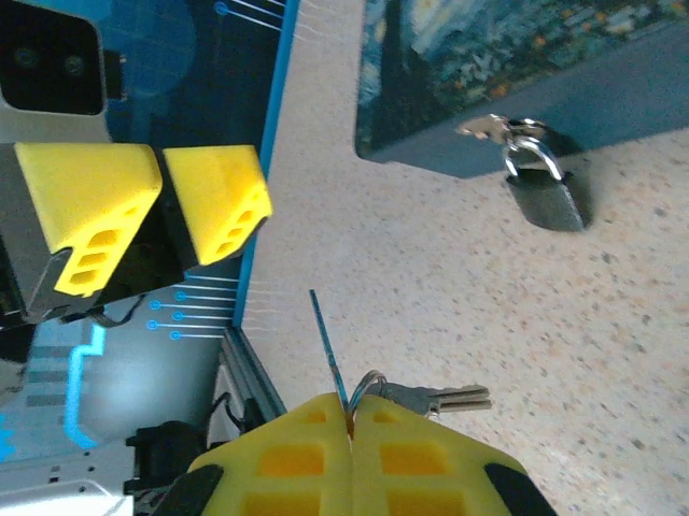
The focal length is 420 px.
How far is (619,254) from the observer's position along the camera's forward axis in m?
0.175

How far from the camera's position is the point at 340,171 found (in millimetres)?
417

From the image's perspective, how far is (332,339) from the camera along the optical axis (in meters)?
0.397

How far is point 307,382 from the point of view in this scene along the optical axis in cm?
43.7

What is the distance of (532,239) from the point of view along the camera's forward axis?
0.214 meters

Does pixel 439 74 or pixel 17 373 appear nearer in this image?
pixel 439 74

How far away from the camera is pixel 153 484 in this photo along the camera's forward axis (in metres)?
0.410

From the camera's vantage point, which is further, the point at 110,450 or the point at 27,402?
the point at 27,402

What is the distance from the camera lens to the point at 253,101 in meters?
0.702

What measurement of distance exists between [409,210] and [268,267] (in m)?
0.320

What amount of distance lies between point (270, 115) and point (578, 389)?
0.640 meters

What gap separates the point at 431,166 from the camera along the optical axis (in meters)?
0.236

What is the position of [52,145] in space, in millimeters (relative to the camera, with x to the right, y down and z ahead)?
(-87, -35, 123)

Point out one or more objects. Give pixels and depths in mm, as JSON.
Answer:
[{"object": "table", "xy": [603, 355], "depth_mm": 176}, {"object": "key", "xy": [457, 401], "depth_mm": 113}, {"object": "padlock", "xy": [549, 195], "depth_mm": 178}]

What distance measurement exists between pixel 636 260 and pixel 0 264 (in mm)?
245

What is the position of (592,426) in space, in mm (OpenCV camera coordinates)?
(105, 70, 177)

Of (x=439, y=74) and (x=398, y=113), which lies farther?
(x=398, y=113)

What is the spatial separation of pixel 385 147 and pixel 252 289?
0.476 m
